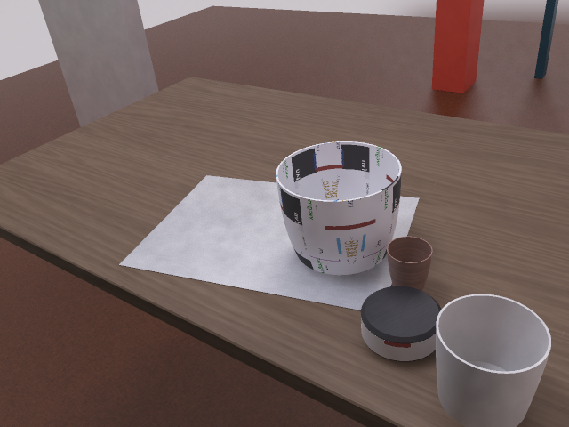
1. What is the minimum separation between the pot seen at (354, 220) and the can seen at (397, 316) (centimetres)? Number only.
6.2
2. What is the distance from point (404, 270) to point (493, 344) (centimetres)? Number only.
12.0
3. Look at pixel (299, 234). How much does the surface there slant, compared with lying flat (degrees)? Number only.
84
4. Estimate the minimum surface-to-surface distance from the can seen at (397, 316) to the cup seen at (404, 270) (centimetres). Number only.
0.9
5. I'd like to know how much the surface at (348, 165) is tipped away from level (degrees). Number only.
87
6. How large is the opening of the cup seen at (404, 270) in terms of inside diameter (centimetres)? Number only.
4.8
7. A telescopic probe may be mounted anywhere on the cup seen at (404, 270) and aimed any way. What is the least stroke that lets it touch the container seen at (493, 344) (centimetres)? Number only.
9.0
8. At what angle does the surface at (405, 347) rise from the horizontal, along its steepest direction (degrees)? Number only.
89
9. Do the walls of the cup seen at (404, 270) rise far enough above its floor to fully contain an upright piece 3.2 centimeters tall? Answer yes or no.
yes
